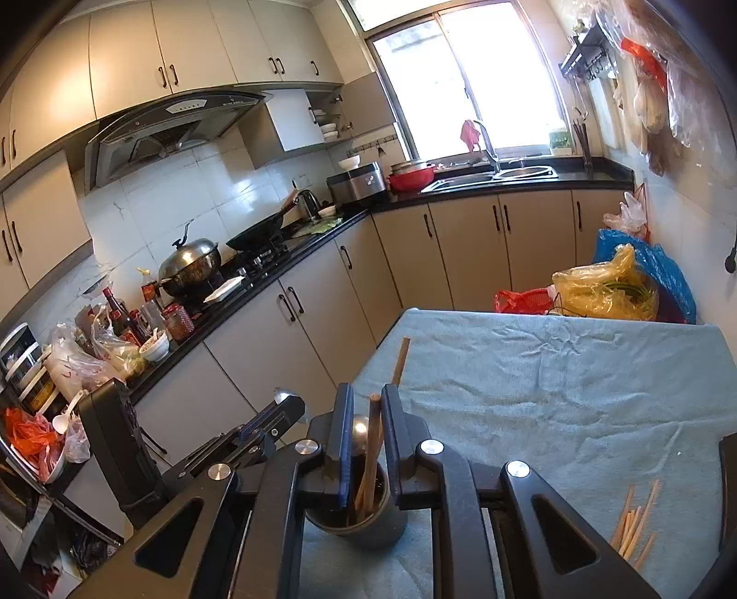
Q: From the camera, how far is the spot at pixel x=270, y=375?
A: 104.7 cm
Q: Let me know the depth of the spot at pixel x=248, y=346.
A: 96.7 cm
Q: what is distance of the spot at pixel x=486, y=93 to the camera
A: 123.7 cm
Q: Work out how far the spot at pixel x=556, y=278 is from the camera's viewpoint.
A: 65.2 cm
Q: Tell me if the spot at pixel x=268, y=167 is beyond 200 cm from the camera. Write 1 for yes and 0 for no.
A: 0
